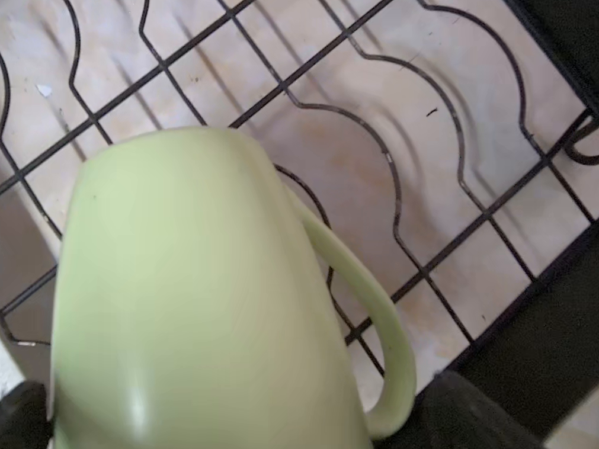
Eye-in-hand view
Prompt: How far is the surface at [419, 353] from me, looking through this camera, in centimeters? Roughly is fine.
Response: Estimated at 20 centimeters.

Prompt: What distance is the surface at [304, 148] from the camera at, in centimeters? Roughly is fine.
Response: Looks like 18 centimeters.

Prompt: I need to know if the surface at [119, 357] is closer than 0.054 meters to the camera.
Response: no

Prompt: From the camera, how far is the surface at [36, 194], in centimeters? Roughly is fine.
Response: 16 centimeters from the camera.

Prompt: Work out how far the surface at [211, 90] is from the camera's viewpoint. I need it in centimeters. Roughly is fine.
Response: The depth is 17 centimeters.

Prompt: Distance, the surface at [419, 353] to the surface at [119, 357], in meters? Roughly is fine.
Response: I get 0.15 meters.

